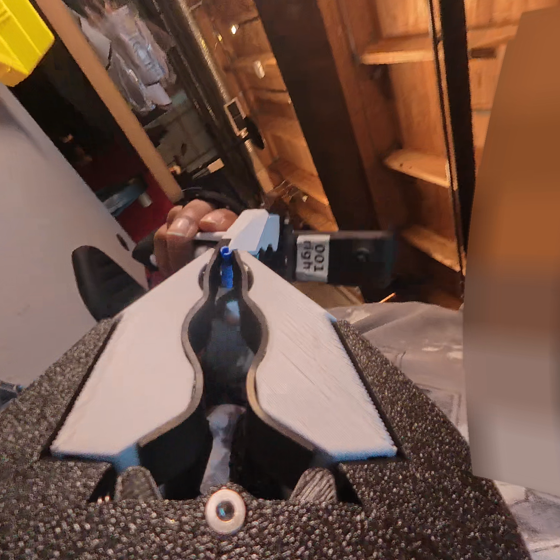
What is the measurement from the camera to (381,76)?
4146 millimetres

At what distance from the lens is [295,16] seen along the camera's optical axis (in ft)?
12.330

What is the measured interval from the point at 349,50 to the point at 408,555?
455.5 cm

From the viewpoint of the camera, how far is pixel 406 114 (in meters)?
4.218

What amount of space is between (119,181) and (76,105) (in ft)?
0.501

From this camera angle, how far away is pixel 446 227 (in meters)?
4.699

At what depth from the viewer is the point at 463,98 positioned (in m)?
3.060

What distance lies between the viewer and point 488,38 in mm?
2904

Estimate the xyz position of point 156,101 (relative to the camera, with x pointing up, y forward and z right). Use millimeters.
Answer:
(350, 668, -248)

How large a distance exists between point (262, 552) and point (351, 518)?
0.014 meters

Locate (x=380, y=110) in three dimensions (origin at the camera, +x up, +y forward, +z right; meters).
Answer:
(1.952, 4.304, 1.104)

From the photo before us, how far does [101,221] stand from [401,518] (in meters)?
0.582

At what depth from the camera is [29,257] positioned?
265 millimetres

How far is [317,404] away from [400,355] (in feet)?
0.944

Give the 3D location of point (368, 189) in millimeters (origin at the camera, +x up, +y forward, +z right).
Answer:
(1143, 4679, 1062)

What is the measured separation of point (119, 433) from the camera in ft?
0.205

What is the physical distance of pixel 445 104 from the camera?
10.285 feet
